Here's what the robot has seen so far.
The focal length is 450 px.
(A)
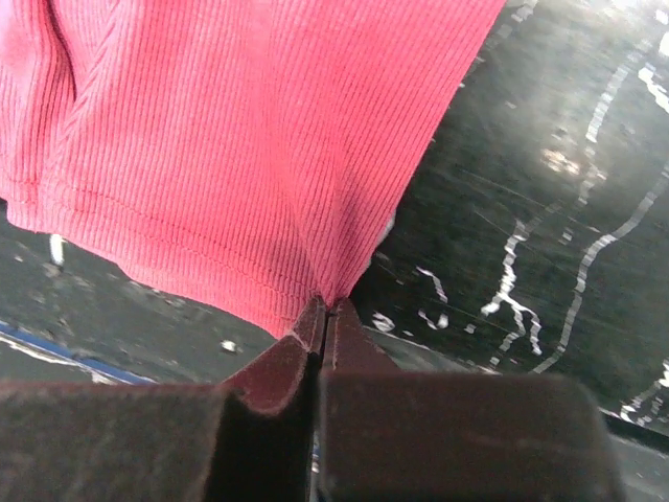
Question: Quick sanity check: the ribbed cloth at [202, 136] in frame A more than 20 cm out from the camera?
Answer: no

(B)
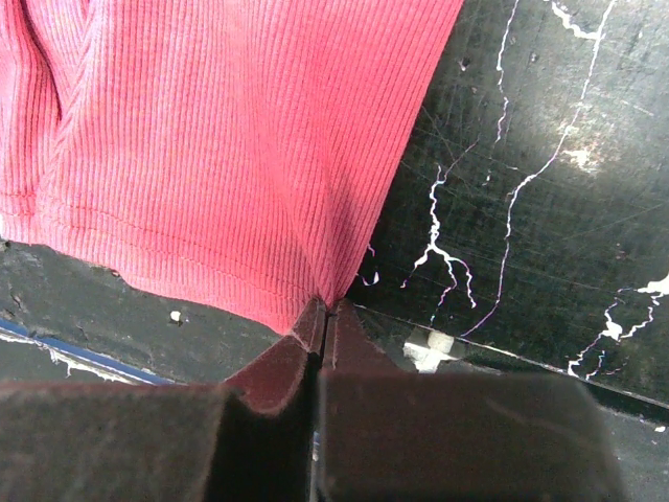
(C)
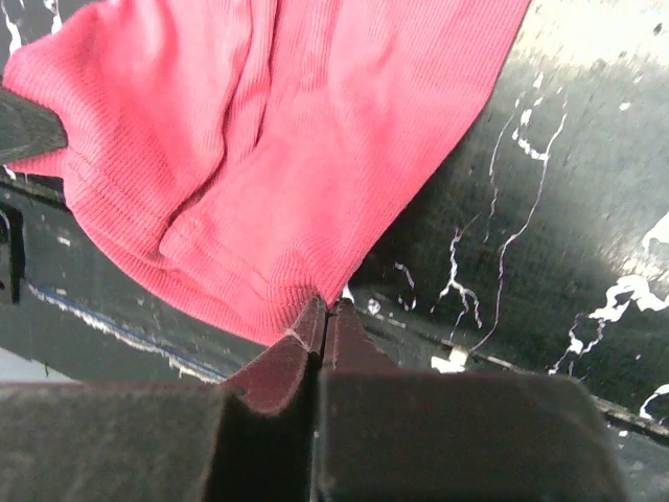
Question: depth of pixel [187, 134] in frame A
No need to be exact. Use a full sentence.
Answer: From the lens, pixel [187, 134] in frame A is about 13 cm away.

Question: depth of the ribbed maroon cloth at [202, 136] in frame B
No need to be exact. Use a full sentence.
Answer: From the lens, the ribbed maroon cloth at [202, 136] in frame B is about 13 cm away.

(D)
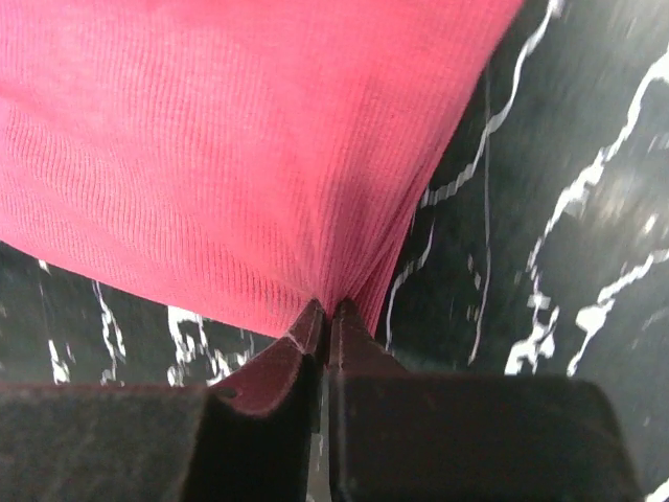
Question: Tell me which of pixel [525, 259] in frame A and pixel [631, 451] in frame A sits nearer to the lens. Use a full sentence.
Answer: Depth-wise, of pixel [525, 259] in frame A and pixel [631, 451] in frame A, the nearer is pixel [525, 259] in frame A.

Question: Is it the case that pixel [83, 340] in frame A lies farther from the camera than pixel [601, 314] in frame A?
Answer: yes

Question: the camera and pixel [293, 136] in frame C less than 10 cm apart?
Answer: no

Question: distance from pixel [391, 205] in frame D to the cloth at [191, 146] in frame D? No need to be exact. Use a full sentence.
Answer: The 3D distance between pixel [391, 205] in frame D and the cloth at [191, 146] in frame D comes to 6 cm.

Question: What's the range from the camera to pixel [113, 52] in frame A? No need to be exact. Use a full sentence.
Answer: Pixel [113, 52] in frame A has a depth from the camera of 12 cm.

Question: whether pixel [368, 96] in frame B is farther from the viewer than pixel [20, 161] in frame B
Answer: no

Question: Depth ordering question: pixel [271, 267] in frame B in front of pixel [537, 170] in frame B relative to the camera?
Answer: no

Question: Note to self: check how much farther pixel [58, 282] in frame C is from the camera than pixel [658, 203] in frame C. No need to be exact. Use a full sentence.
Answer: Taking pixel [658, 203] in frame C as the reference, pixel [58, 282] in frame C is farther away by 14 cm.

